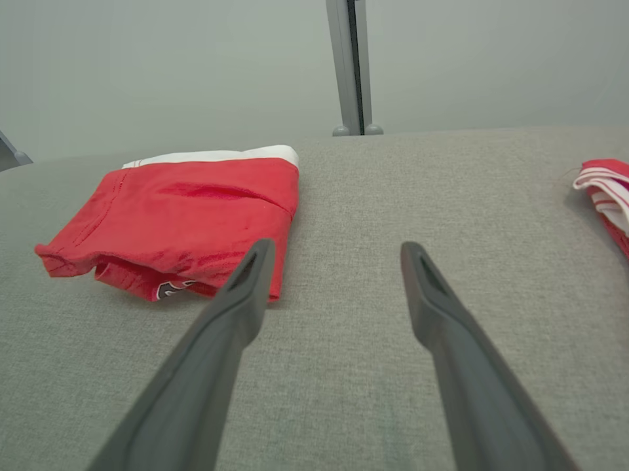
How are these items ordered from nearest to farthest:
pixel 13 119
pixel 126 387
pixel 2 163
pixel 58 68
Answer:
pixel 126 387, pixel 58 68, pixel 13 119, pixel 2 163

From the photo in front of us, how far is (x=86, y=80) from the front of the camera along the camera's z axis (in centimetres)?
74.9

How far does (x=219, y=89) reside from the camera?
0.695 m

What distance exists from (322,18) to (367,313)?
0.565m

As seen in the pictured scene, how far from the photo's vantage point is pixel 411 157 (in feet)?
1.106

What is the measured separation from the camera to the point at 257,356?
19.7 cm

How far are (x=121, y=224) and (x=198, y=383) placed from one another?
0.205m

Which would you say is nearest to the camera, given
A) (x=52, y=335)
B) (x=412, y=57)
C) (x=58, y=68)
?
(x=52, y=335)

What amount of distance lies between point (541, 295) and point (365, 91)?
1.818 feet

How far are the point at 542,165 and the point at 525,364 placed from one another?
212mm

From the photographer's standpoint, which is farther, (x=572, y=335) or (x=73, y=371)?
(x=73, y=371)

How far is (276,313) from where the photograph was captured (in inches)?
8.48

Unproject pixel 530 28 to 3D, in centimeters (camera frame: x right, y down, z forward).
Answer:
(35.9, -34.7, 49.3)

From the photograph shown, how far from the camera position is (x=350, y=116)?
26.59 inches

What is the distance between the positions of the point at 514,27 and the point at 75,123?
101.0 centimetres

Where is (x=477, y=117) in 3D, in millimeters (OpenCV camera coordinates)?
(325, -238, 613)

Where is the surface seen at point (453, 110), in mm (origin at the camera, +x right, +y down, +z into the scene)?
(276, -250, 616)

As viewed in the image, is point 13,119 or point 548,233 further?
point 13,119

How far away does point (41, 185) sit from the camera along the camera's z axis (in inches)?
18.02

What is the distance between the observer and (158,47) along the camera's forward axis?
0.660 meters

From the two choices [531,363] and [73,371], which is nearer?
[531,363]

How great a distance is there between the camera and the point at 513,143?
0.329 m

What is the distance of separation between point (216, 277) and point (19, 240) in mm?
286
